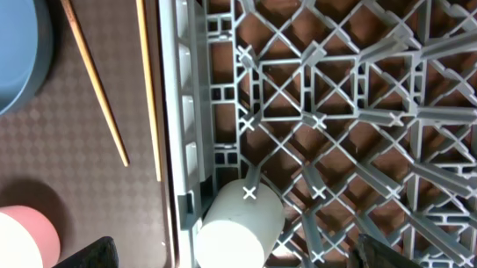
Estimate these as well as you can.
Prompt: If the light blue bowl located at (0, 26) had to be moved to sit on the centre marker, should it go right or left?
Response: Right

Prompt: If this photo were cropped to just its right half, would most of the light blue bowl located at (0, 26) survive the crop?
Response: No

